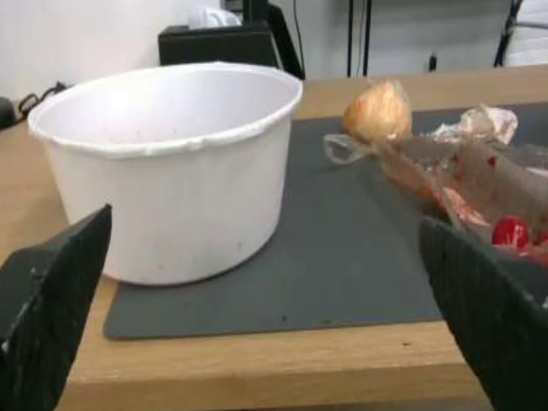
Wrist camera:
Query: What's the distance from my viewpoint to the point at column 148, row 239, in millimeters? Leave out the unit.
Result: 277
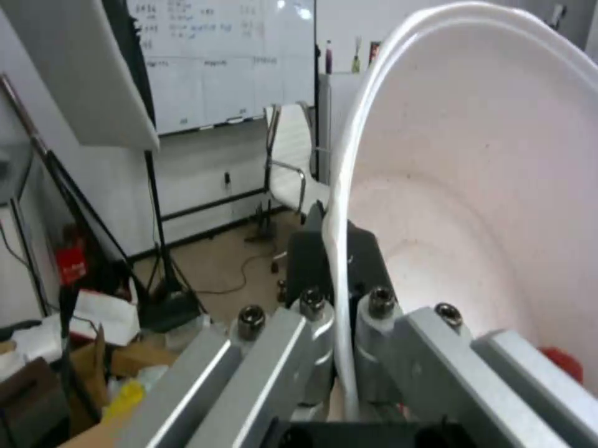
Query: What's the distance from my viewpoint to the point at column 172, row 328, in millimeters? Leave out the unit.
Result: 1768
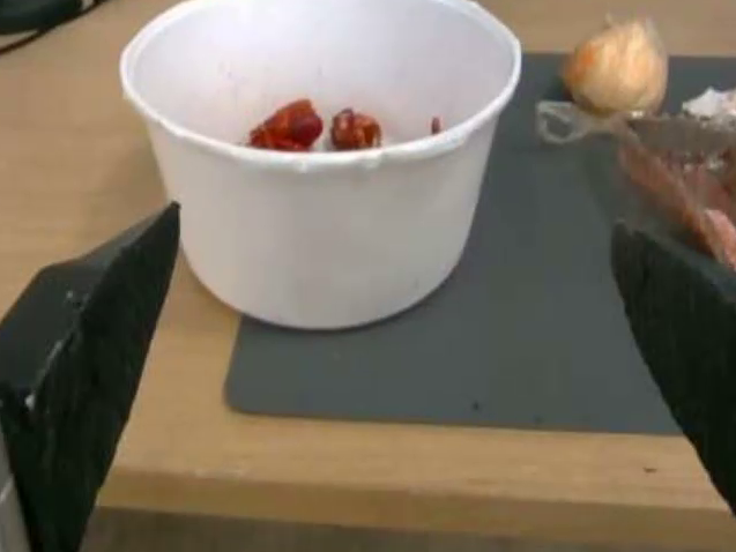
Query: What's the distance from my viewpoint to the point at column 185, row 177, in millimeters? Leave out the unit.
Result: 273
